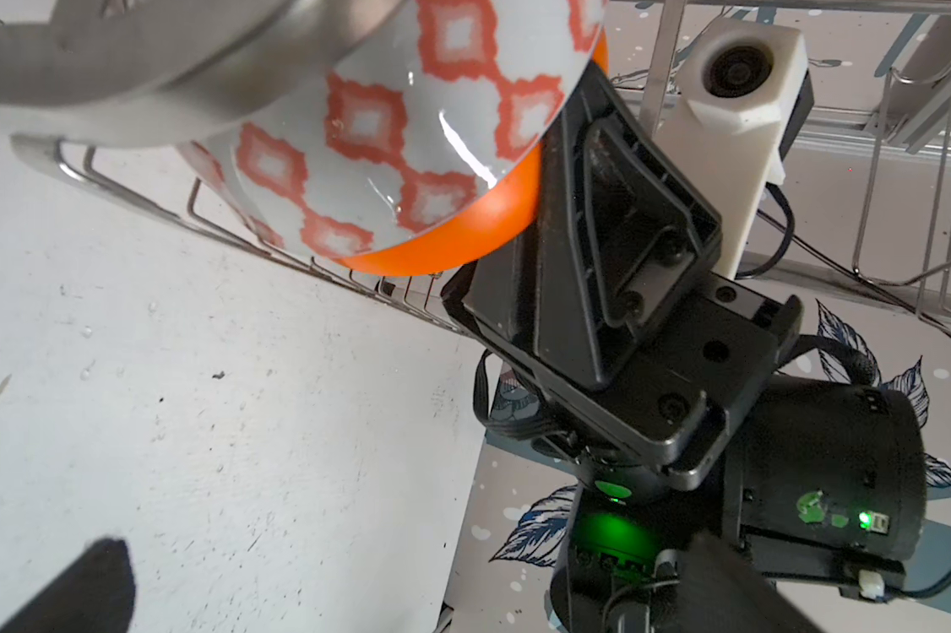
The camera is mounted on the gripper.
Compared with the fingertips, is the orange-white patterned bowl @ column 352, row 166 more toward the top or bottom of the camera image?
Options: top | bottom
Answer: top
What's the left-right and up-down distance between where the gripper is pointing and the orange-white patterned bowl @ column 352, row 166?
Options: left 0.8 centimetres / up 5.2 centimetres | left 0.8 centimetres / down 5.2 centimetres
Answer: left 0.8 centimetres / up 5.2 centimetres
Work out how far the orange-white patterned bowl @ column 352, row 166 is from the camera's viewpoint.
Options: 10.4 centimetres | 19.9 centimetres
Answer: 10.4 centimetres
